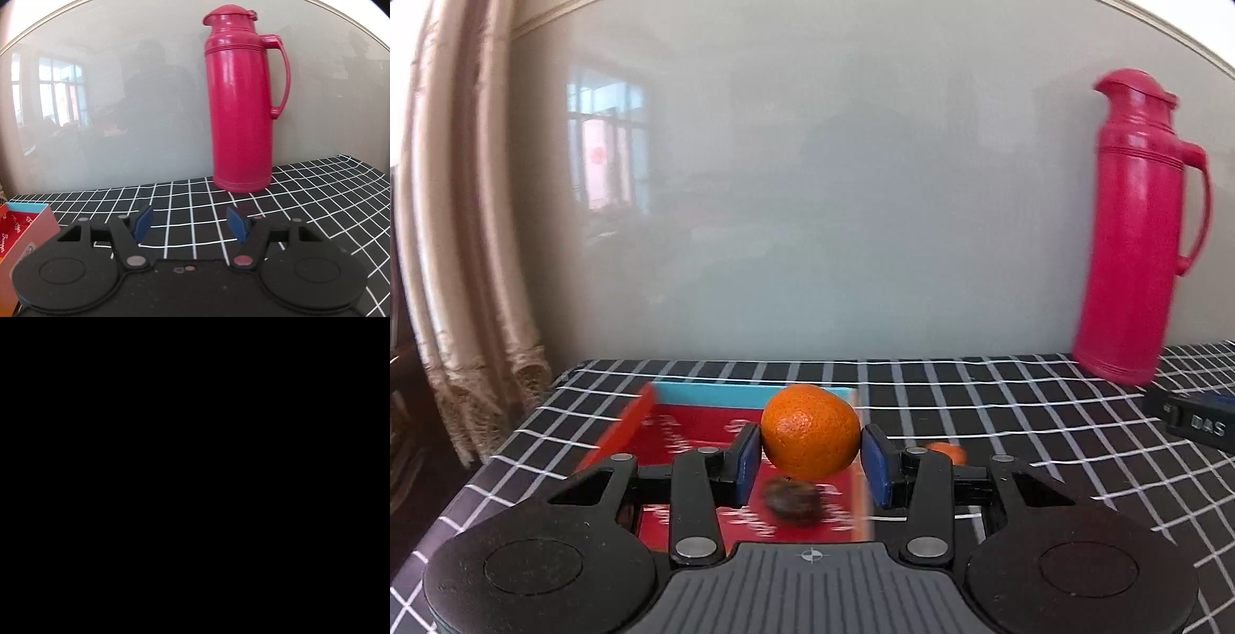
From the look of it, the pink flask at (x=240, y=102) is 29.7 cm from the camera.
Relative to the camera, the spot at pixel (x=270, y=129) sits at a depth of 31.8 cm.
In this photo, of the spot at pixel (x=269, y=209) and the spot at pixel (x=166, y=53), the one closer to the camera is the spot at pixel (x=269, y=209).
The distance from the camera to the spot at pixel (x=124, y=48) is 34.1 cm.
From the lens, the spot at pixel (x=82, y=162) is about 42.5 cm away.
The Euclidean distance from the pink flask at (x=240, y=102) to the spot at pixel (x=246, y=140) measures 6.9 cm.
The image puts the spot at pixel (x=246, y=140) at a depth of 31.8 cm.
